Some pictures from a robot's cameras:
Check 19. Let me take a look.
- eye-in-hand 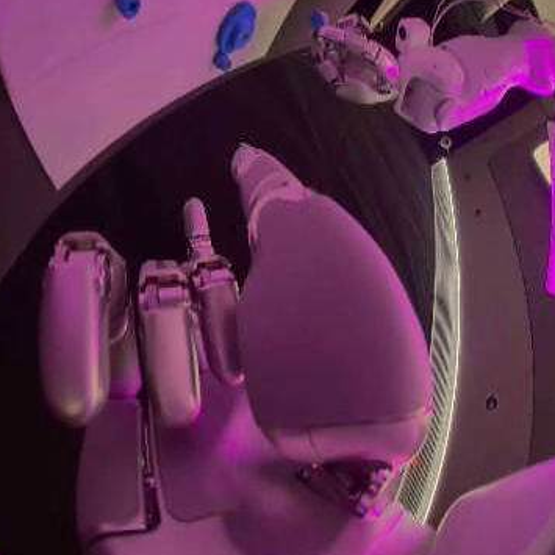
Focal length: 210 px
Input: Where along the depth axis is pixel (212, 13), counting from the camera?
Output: 13.4 cm
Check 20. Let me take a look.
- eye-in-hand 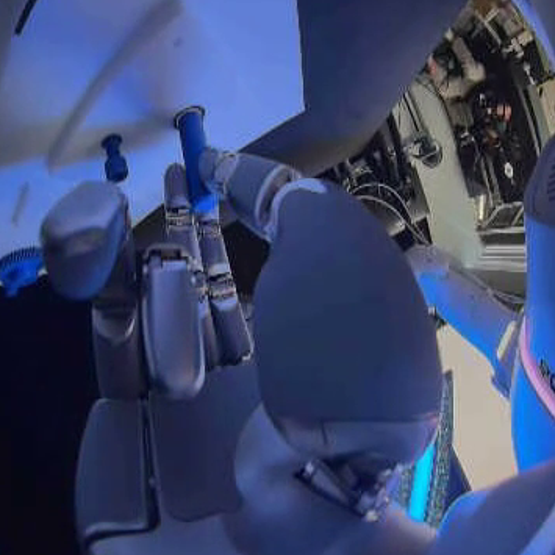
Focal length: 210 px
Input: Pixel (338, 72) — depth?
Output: 15.3 cm
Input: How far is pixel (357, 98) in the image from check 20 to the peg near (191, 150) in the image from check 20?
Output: 22.3 cm
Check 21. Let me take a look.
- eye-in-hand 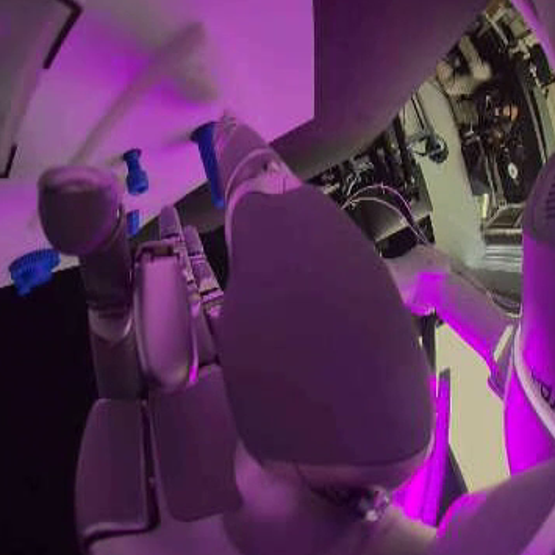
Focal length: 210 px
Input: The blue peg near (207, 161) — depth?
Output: 11.6 cm
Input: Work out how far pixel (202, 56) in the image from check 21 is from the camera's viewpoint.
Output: 6.8 cm
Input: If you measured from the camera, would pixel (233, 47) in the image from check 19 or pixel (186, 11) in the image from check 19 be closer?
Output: pixel (186, 11) in the image from check 19
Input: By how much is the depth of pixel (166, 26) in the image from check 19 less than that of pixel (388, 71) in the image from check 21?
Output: 5.3 cm
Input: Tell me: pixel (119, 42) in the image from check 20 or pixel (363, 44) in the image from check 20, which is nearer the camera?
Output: pixel (119, 42) in the image from check 20
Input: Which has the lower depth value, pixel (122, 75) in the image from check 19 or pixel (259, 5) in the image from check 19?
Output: pixel (122, 75) in the image from check 19
